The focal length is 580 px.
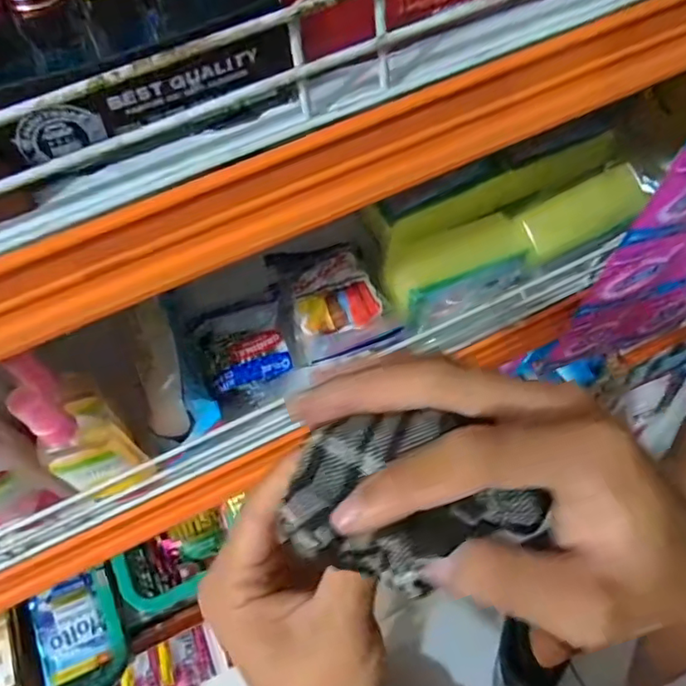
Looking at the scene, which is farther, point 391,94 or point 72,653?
point 72,653

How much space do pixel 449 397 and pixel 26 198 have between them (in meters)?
0.167

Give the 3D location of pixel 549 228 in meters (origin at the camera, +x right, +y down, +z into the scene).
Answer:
(0.155, -0.085, 0.440)

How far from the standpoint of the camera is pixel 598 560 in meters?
0.183

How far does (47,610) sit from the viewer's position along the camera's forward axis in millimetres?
556

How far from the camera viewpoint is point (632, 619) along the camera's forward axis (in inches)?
7.14

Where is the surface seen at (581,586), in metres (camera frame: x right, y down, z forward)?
(0.076, 0.078, 0.181)

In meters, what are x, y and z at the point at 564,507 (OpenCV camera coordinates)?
(0.071, 0.053, 0.183)

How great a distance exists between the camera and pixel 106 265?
24.7 centimetres

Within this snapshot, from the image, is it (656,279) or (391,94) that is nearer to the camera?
(391,94)

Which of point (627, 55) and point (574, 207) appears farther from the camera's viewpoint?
point (574, 207)

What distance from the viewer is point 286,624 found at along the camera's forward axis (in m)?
0.219

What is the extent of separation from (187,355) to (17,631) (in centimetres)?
36.6

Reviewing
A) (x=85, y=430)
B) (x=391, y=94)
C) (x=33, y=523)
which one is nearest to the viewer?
(x=391, y=94)

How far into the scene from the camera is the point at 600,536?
0.600ft

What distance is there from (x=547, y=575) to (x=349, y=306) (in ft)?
0.859

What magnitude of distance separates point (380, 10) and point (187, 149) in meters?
0.086

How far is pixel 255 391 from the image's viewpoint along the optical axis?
0.430 metres

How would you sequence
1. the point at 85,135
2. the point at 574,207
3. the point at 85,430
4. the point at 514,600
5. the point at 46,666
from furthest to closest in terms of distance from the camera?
the point at 46,666 → the point at 574,207 → the point at 85,430 → the point at 85,135 → the point at 514,600

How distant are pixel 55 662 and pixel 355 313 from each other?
45.7 centimetres

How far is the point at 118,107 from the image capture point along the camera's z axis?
0.197m

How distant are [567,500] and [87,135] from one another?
202 millimetres

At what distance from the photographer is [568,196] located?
0.444 metres
